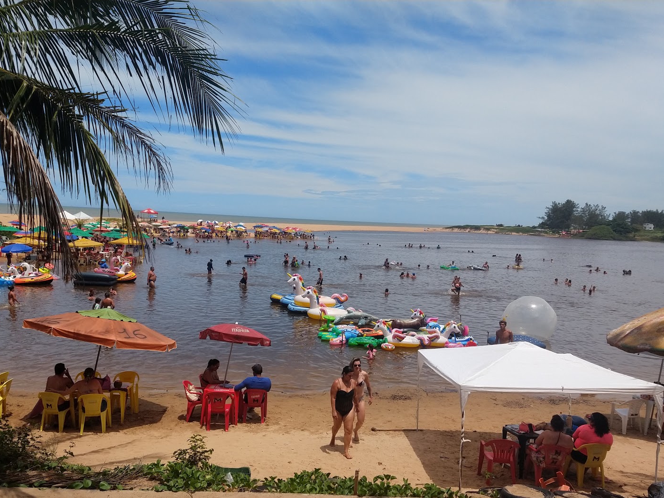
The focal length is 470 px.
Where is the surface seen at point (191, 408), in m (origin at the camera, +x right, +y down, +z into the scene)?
(-2.63, 2.97, 8.73)

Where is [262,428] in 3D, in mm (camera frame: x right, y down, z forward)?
(-1268, 3268, 8542)

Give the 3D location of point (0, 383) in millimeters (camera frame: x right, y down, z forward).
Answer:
(-6264, 2540, 8745)

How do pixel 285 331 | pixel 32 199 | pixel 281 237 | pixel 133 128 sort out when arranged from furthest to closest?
pixel 281 237
pixel 285 331
pixel 133 128
pixel 32 199

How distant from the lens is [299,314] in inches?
799

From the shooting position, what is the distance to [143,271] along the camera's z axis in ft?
108

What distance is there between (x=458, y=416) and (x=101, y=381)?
280 inches

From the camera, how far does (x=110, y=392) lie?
8.23 m

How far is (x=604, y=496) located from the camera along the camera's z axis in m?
5.89

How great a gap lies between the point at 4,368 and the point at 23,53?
966 cm

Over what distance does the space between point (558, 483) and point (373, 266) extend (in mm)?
36240

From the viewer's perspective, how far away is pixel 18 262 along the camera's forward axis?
31.0 metres

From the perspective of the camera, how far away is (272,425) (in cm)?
873

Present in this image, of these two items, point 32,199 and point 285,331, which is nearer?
point 32,199

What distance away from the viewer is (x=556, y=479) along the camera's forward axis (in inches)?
252

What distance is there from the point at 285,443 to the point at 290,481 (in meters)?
2.31

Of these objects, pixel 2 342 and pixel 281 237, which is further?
pixel 281 237

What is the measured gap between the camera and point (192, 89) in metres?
4.99

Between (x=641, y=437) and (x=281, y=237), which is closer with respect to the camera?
(x=641, y=437)

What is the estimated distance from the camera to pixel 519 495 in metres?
5.73

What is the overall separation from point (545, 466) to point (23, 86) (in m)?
7.82

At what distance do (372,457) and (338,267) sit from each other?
32958mm

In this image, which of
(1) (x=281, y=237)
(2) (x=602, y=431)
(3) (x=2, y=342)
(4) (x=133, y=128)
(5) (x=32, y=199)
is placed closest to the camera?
(5) (x=32, y=199)
